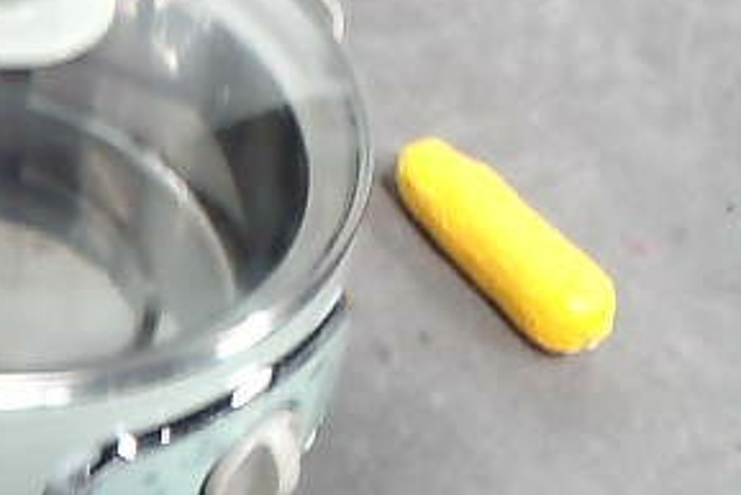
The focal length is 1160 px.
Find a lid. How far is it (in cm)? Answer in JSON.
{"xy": [11, 142], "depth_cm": 43.3}
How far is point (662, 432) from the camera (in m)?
0.55
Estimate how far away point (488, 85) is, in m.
0.67
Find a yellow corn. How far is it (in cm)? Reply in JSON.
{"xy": [555, 293], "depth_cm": 53.2}
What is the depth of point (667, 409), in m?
0.56
